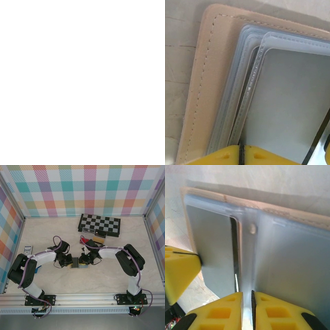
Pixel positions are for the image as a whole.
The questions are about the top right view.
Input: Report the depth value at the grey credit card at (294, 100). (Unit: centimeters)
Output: Approximately 10.7 cm.
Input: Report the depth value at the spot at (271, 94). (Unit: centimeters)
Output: Approximately 9.8 cm.
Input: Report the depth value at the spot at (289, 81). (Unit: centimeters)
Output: Approximately 10.0 cm.
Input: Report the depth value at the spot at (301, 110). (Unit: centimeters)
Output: Approximately 11.3 cm.
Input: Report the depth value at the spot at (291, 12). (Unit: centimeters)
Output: Approximately 8.8 cm.
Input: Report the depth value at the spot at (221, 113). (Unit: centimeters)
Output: Approximately 9.0 cm.
